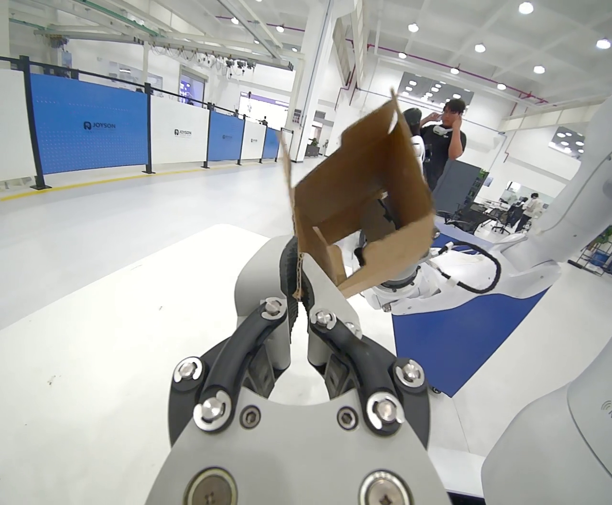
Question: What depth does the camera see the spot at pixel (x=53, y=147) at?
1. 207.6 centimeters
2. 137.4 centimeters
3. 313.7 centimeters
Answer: 1

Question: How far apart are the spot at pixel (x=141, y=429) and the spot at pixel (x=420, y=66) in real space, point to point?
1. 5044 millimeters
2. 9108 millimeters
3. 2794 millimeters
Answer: 2

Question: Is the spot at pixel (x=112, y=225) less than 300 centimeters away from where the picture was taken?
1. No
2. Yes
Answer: 2

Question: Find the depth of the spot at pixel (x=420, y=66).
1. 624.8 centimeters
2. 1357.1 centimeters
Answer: 1

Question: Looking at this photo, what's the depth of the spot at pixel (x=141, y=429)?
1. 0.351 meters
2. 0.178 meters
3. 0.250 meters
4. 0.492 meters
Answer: 3

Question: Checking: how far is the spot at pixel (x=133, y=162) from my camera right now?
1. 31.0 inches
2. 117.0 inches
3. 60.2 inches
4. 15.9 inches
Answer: 2

